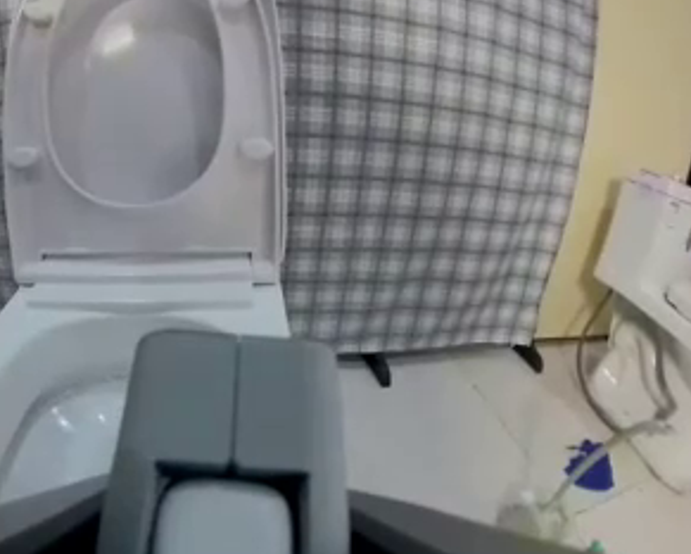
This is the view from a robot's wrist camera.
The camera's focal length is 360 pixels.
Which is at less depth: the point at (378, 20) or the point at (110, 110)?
the point at (110, 110)
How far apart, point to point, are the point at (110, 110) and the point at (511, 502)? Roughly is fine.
1033 millimetres
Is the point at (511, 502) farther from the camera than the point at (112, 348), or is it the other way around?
the point at (511, 502)
